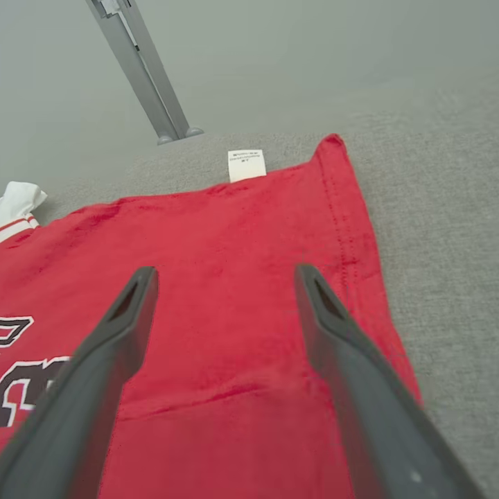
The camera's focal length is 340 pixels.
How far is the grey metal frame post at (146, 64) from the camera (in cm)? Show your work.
Physical span: about 7.4 cm
Opposite edges: (125, 75), (159, 58)
Span in pixels = sqrt((159 - 125)^2 + (75 - 58)^2) = 38 px
Distance from the camera = focal length * physical span / span in pixels = 340 * 7.4 / 38 = 66.2 cm
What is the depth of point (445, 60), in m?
0.56
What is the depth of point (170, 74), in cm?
63.3
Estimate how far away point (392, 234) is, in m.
0.18
